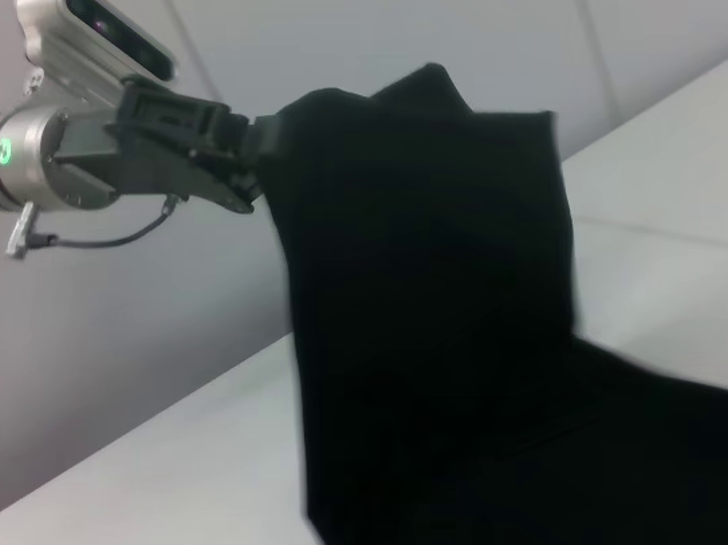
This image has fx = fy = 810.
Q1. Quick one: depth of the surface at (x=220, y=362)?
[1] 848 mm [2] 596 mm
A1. [1] 848 mm

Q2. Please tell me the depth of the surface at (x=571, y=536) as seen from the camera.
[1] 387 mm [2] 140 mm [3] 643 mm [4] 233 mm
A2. [1] 387 mm

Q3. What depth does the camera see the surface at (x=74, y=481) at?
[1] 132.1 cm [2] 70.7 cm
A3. [2] 70.7 cm

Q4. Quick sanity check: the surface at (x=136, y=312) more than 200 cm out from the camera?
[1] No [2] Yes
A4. [1] No

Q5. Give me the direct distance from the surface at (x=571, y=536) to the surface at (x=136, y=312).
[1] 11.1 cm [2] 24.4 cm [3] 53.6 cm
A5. [3] 53.6 cm

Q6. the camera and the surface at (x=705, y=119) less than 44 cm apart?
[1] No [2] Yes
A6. [1] No

